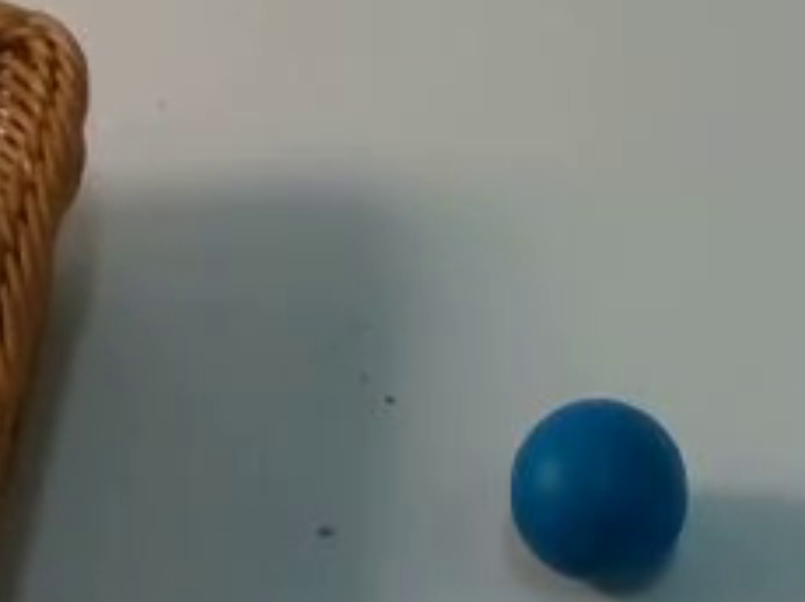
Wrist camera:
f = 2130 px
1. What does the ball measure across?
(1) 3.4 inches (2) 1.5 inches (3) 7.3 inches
(2)
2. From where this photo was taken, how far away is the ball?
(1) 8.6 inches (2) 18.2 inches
(2)
